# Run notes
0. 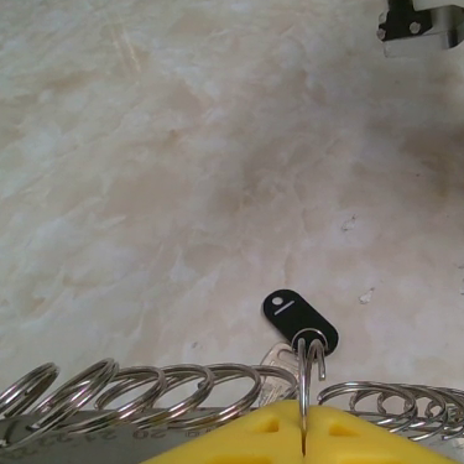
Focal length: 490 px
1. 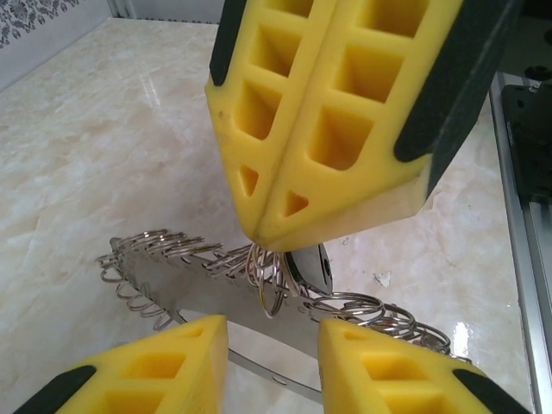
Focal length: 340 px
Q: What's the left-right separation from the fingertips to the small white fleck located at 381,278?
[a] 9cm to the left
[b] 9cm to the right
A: b
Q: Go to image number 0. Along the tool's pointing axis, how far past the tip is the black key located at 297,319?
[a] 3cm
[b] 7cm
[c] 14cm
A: c
